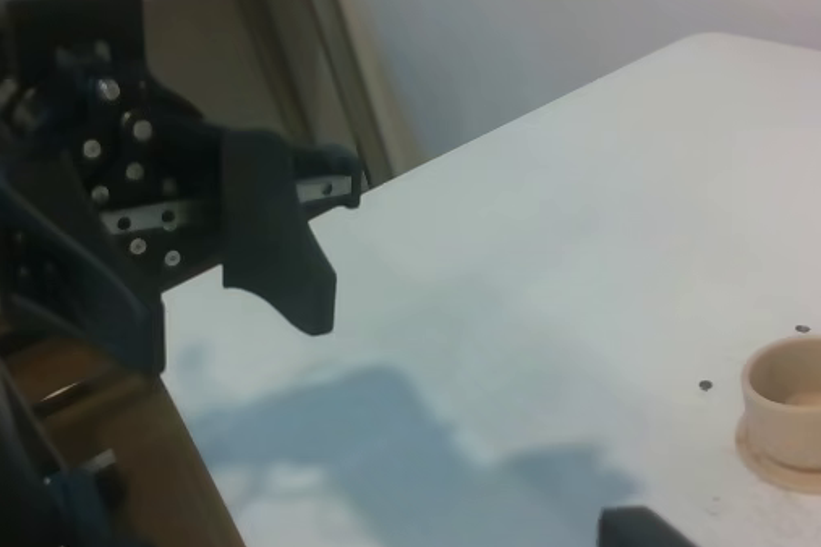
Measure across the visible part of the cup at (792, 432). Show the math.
Physical size: about 6.7 cm
Edges: (792, 339), (792, 486)
Size in pixels = 486 - 339 = 147 px
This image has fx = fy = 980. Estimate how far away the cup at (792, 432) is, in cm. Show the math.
Depth = focal length * physical size / size in pixels = 980 * 6.7 / 147 = 44.7 cm
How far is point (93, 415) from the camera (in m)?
2.03
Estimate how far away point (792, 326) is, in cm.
54.6
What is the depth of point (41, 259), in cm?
26.1
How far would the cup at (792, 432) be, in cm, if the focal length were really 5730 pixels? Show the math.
Depth = focal length * physical size / size in pixels = 5730 * 6.7 / 147 = 261.2 cm
